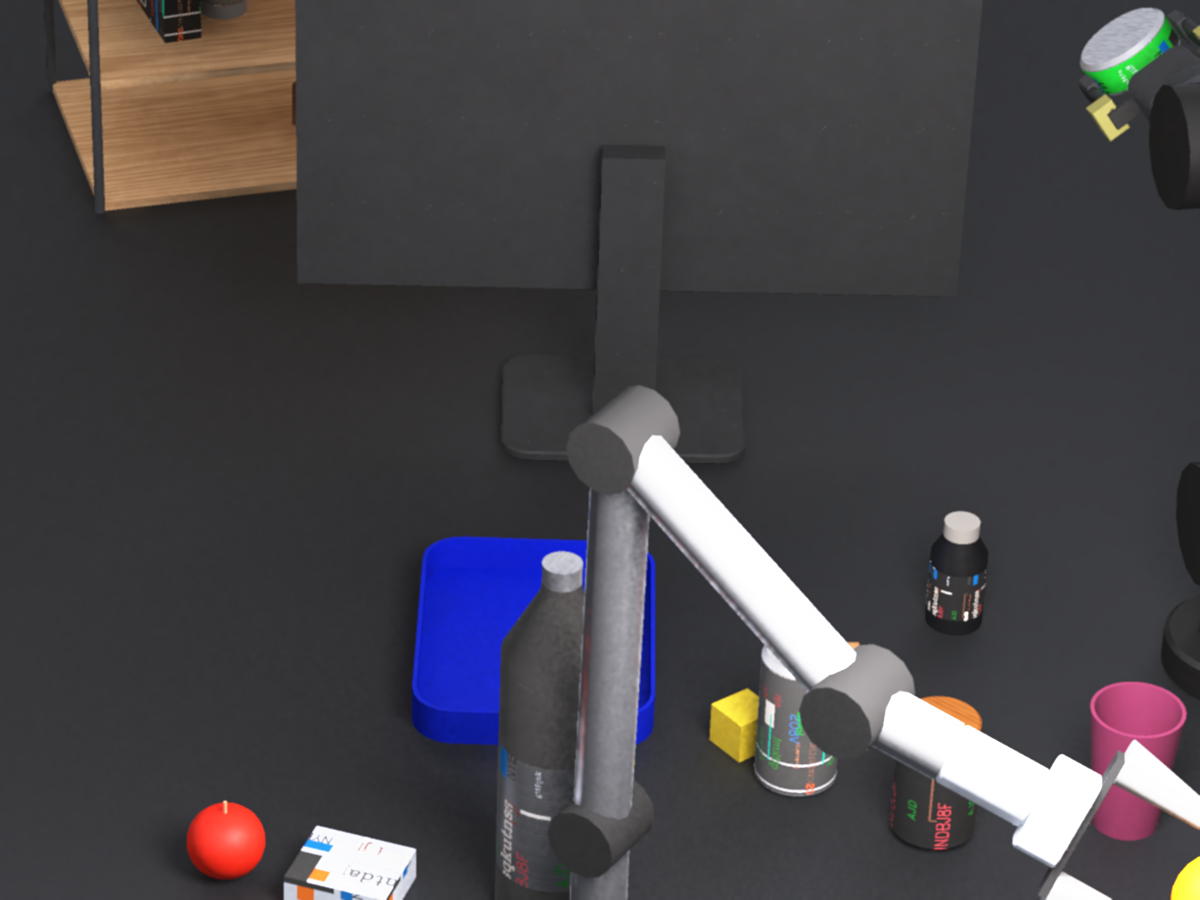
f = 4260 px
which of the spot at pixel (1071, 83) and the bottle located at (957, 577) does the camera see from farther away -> The spot at pixel (1071, 83)
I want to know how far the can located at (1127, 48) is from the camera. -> 3.69 metres
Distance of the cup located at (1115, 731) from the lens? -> 3.31 metres
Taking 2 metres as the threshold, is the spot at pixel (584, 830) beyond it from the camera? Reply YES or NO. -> YES
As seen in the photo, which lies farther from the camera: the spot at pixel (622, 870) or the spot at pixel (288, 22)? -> The spot at pixel (288, 22)
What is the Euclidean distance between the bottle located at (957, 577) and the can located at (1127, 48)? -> 0.50 metres
